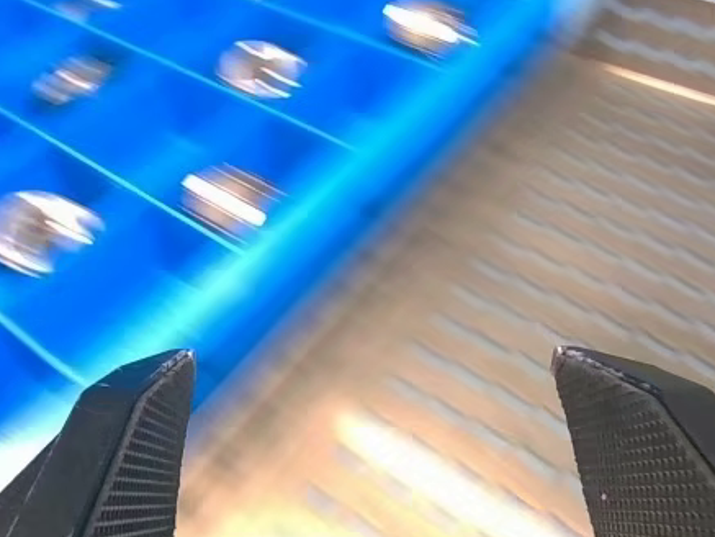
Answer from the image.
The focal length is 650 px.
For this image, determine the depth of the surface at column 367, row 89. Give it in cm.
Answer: 29.9cm
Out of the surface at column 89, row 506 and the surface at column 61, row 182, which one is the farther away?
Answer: The surface at column 61, row 182
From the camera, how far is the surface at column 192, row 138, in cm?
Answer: 28.3cm
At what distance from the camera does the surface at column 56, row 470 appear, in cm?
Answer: 6.3cm
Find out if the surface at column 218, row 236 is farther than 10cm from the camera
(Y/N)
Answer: Y
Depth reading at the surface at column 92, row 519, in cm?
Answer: 5.9cm
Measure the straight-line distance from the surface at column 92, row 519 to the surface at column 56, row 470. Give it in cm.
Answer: 0.8cm
